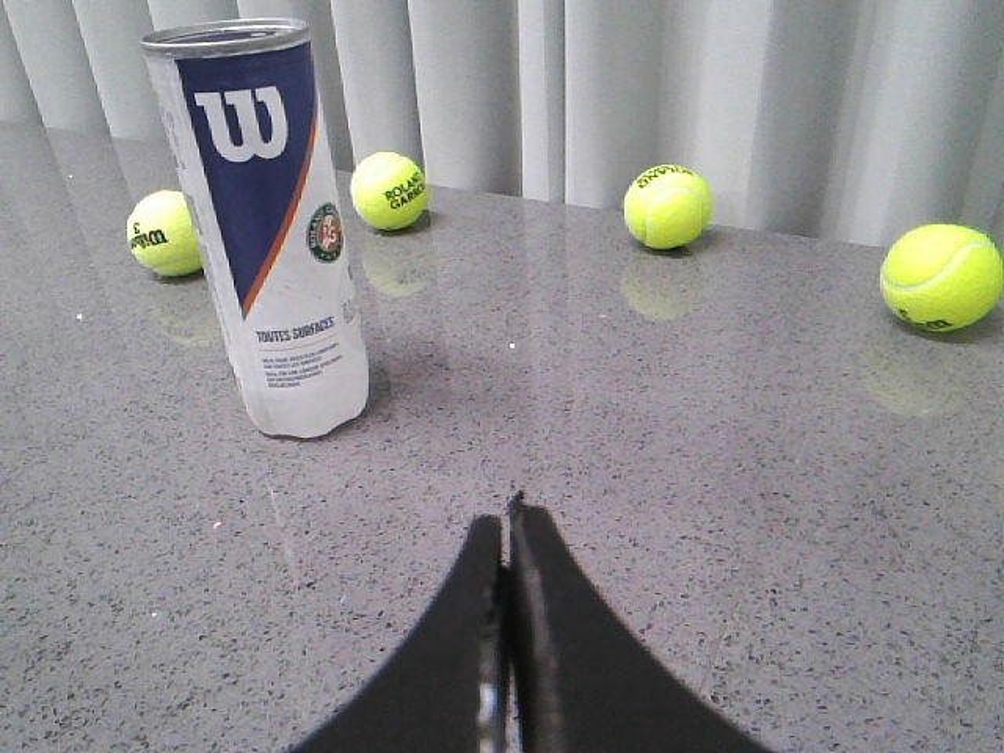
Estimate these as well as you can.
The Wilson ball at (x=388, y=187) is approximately 6.8 centimeters in width.
